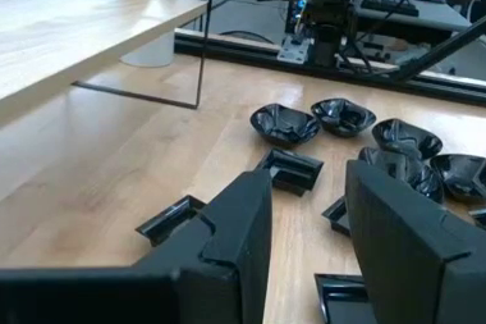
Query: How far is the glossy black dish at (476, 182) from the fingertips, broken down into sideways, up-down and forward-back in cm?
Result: right 20.9 centimetres, then down 16.9 centimetres, then forward 28.1 centimetres
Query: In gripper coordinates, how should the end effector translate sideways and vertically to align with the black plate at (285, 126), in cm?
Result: right 1.3 centimetres, then down 14.4 centimetres
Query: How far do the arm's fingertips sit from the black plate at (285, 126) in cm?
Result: 39.9 centimetres
